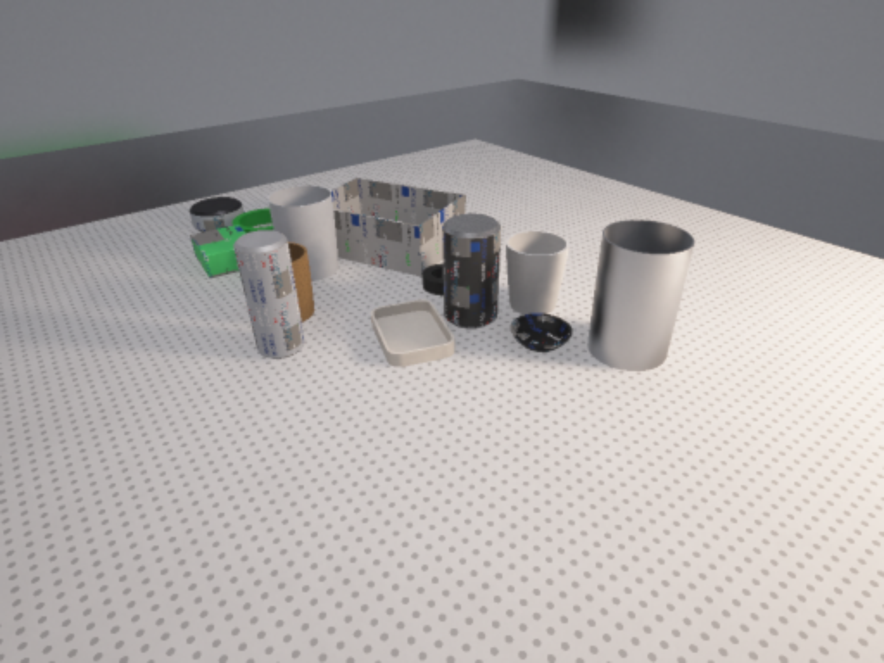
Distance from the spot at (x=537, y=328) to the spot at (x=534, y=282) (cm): 5 centimeters
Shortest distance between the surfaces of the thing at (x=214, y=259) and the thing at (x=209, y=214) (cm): 7 centimeters
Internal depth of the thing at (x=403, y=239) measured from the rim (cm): 7 centimeters
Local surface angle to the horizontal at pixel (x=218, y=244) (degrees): 2 degrees
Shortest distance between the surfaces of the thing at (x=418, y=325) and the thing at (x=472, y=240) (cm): 1 centimeter
